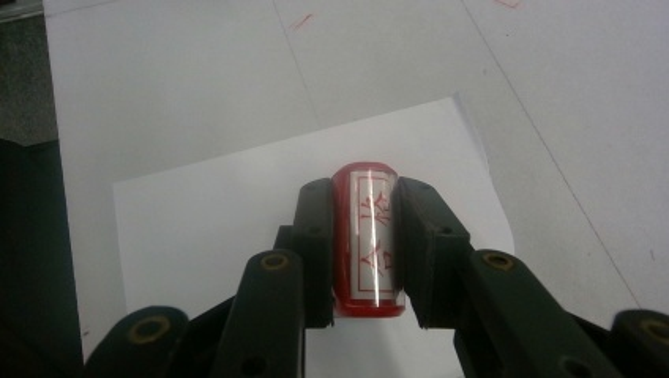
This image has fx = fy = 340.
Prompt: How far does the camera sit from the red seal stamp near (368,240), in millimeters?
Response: 88 mm

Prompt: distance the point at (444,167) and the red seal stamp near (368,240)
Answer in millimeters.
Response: 72 mm

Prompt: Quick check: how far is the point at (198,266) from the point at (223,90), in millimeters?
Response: 78 mm

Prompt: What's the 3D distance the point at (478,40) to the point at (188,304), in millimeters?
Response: 175 mm

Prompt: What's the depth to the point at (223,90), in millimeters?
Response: 153 mm

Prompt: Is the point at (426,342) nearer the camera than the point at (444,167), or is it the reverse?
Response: the point at (426,342)

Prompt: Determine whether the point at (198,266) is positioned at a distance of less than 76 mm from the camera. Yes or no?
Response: no

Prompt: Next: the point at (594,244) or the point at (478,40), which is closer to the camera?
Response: the point at (594,244)

